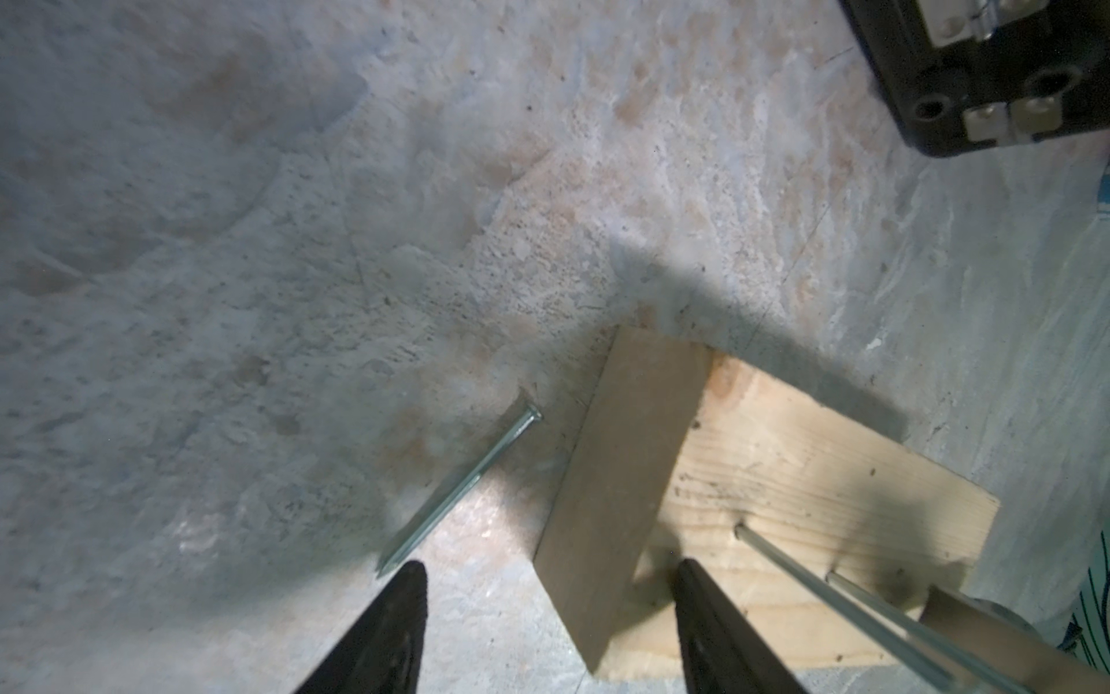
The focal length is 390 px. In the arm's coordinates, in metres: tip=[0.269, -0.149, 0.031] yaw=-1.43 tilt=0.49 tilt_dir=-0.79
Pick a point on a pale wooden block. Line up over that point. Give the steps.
Pale wooden block: at (707, 446)
Going straight down, the gripper lands at: (516, 517)
Offset right in the image ~ 0.034 m
Offset up in the image ~ 0.031 m
Image right, in the arm's axes = (cos(yaw), sin(yaw)) = (cos(-1.43), sin(-1.43)) = (0.140, -0.990)
Image up, in the arm's axes = (-sin(yaw), cos(yaw)) = (0.990, 0.140)
Move = offset right * image right + offset up * image up = 0.034 * (0.140, -0.990) + 0.031 * (0.990, 0.140) = (0.035, -0.029) m
Target = tip + move = (0.269, -0.149) + (0.035, -0.029) = (0.304, -0.178) m
Distance to move = sqrt(0.035**2 + (-0.029)**2) = 0.045 m
Lined up before the move (within 0.02 m)? 0.045 >= 0.02, so no
